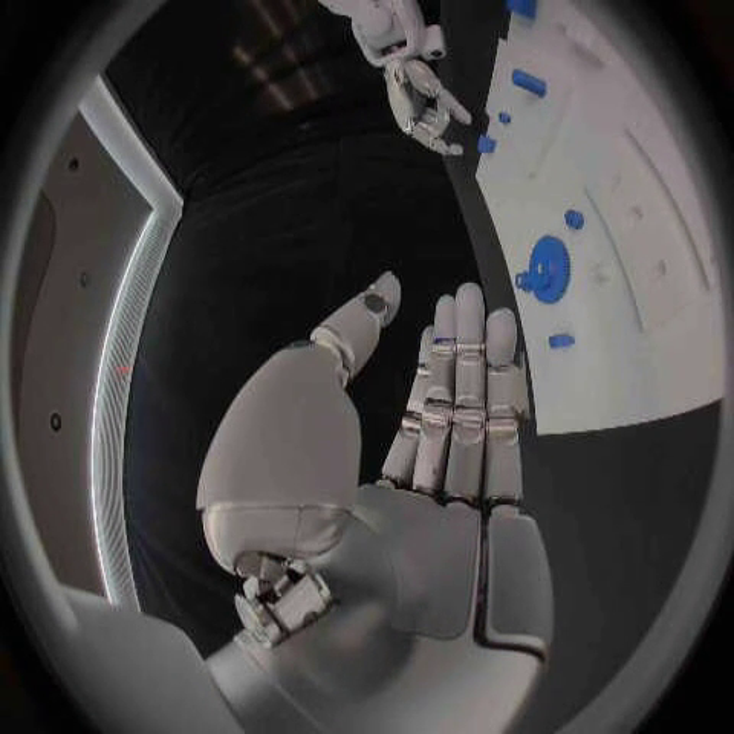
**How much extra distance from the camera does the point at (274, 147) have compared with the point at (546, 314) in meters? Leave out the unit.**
0.714

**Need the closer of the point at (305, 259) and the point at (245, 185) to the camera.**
point at (305, 259)

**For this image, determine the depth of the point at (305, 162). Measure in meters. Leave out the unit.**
0.882

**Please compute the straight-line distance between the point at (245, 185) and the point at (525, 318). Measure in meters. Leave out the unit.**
1.401

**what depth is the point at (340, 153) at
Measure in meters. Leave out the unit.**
0.869

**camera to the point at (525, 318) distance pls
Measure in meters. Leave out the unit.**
0.247

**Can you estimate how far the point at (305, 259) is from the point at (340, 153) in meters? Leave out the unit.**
0.586

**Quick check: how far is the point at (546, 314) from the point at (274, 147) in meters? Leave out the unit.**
1.467

